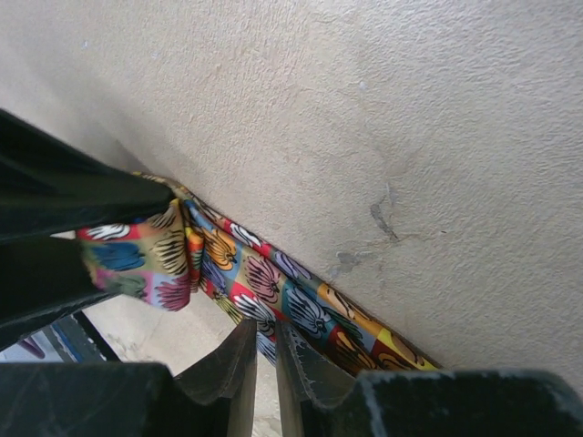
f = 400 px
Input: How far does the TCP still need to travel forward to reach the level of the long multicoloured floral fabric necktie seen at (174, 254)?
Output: 0.023 m
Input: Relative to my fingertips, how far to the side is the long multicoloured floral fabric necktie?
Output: 0.035 m to the left
